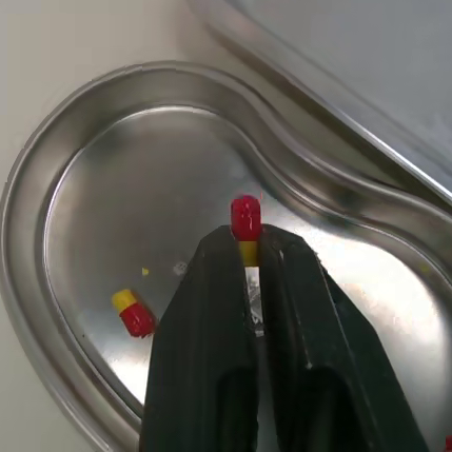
Is the tray seen at x=133, y=170 farther from the camera than the red-yellow capsule seen at x=138, y=319, or is it the other way around?
(1) the red-yellow capsule
(2) the tray
-> 2
What's the overall length of the red-yellow capsule seen at x=138, y=319?
-> 0.019 m
